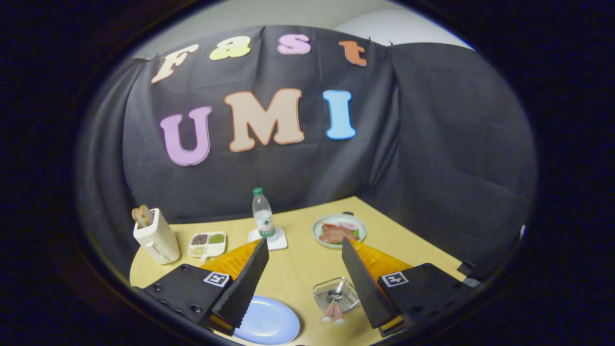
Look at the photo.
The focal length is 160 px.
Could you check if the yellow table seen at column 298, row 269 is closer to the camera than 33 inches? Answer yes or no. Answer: yes
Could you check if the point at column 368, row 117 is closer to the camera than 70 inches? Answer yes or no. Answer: yes
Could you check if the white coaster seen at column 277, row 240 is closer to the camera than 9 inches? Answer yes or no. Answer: no
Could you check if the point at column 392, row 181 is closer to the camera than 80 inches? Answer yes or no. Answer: yes
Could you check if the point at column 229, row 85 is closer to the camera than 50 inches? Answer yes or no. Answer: yes
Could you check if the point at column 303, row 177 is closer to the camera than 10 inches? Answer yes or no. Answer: no
